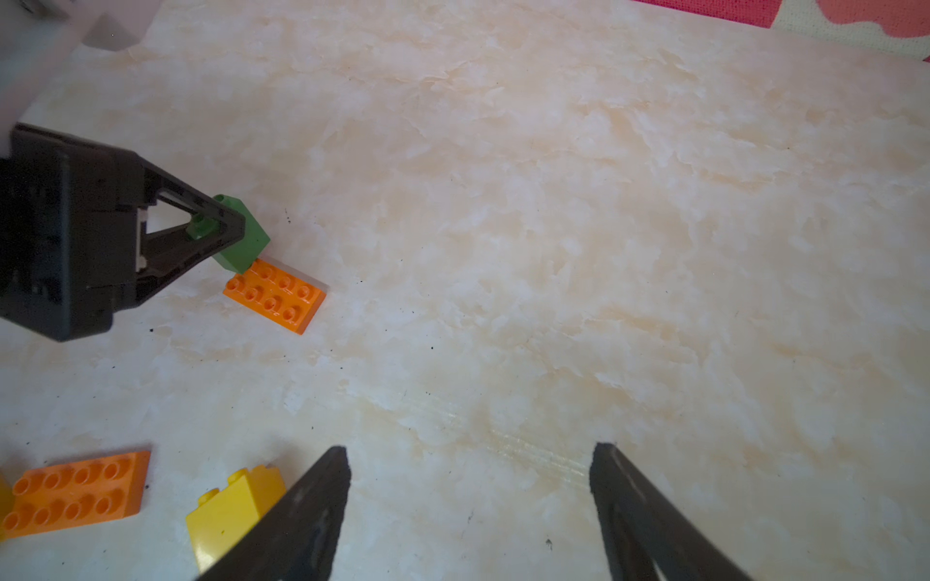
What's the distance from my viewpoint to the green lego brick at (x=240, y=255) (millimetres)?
221 mm
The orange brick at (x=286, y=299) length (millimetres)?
63 mm
